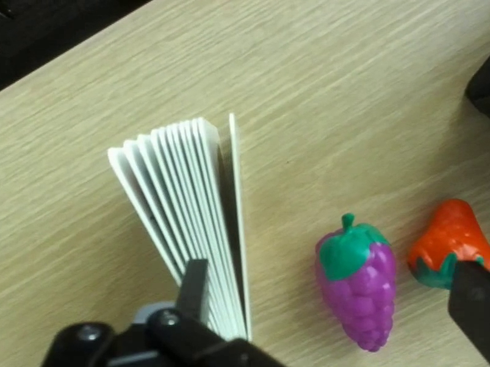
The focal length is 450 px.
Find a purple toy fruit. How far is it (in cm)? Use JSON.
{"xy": [356, 286], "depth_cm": 22.8}
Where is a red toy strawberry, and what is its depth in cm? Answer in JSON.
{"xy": [450, 241], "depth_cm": 23.5}
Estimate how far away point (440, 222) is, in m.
0.25
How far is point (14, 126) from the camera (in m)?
0.26
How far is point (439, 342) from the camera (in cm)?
28.1
